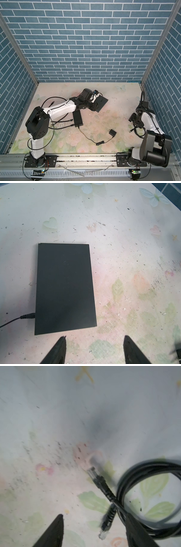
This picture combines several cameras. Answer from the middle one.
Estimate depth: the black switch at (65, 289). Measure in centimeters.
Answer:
Roughly 18.7 cm.
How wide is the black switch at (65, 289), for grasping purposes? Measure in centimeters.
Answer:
Roughly 10.2 cm.
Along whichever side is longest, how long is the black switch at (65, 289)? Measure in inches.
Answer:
Roughly 6.2 in.
